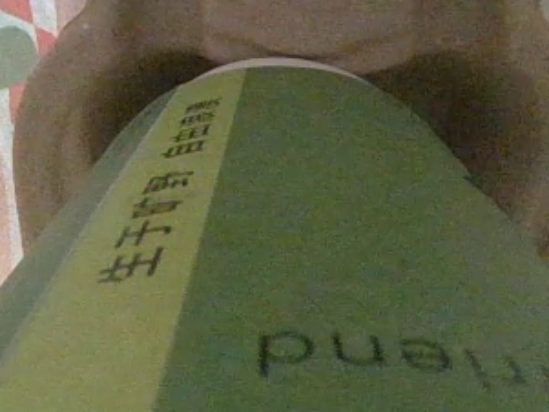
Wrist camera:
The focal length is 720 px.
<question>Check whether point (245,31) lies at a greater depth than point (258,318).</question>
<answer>Yep.</answer>
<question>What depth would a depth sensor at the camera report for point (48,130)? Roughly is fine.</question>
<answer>16 centimeters.</answer>
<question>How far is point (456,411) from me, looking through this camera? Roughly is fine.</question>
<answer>5 centimeters.</answer>
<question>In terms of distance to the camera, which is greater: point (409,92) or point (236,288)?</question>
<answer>Point (409,92).</answer>
